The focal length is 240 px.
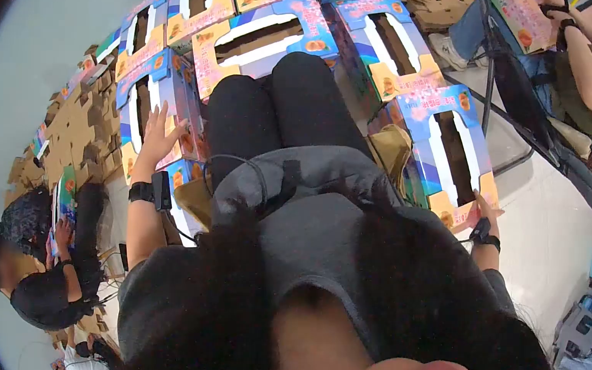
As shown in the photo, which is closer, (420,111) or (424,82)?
(420,111)

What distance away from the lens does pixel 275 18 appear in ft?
1.811

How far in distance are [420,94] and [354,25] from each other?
329 mm

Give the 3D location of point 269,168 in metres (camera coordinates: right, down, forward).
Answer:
(-0.049, -0.030, 0.425)

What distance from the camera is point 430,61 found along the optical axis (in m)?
0.591

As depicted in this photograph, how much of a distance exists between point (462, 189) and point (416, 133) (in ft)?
0.678

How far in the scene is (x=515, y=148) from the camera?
836 mm

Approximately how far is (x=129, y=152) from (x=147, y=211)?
0.392m

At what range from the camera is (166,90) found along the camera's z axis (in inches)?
23.82

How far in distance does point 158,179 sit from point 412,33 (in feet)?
2.691

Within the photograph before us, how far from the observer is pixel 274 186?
439mm

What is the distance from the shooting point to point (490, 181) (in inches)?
19.88

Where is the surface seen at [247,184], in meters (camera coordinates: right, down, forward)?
(-0.090, -0.002, 0.427)

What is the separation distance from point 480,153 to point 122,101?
44.20 inches

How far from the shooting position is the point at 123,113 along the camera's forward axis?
60.6cm

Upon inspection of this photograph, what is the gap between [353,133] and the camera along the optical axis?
0.473 metres

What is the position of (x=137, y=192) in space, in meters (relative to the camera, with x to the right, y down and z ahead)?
(-0.295, 0.010, 0.363)

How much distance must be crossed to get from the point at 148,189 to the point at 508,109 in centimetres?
105.0

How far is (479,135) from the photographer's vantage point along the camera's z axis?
0.501 m
